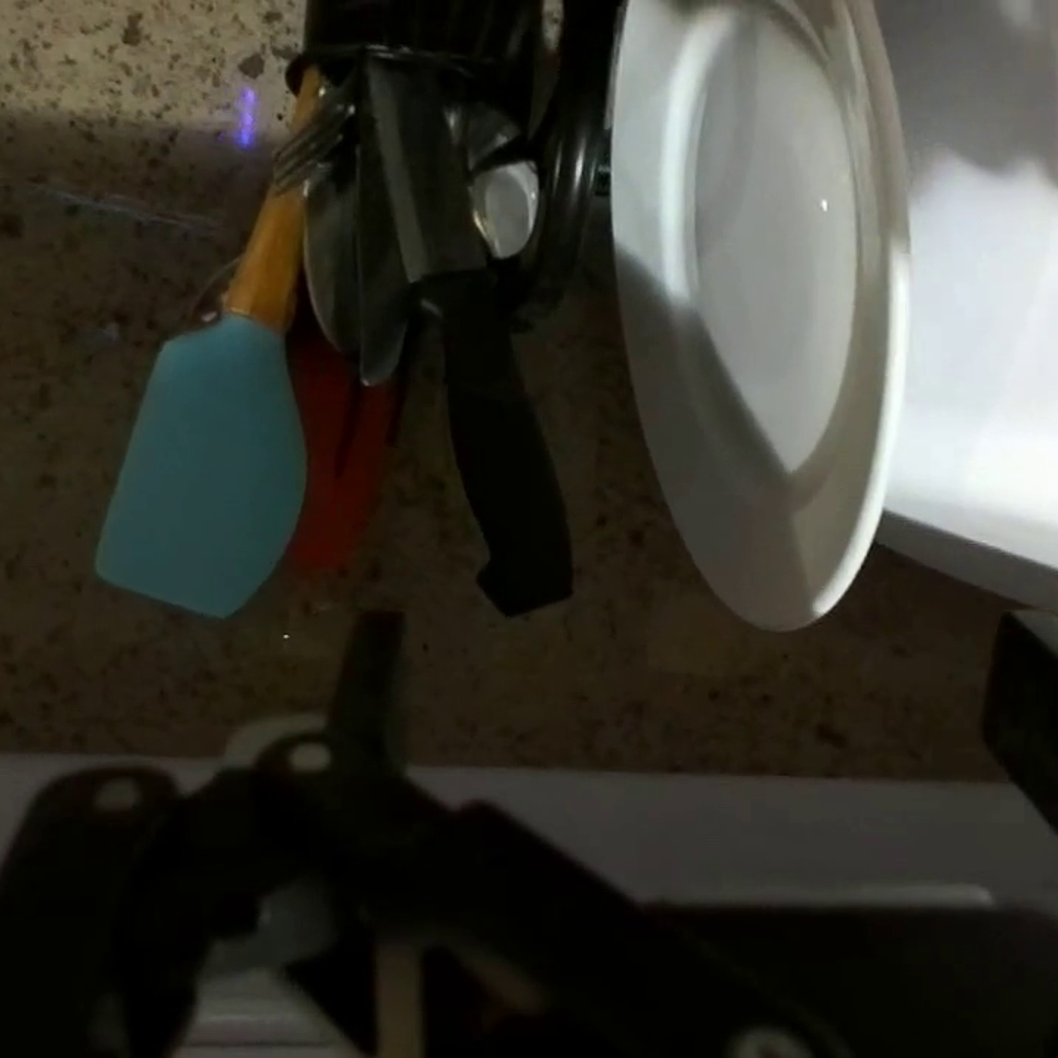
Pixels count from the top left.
### Could you tell me the width of the blue spatula at pixel (212, 475)?
around 47 mm

### Not the pixel distance, the real one: how far is the plate at pixel (754, 152) from the blue spatula at pixel (212, 475)?
around 190 mm

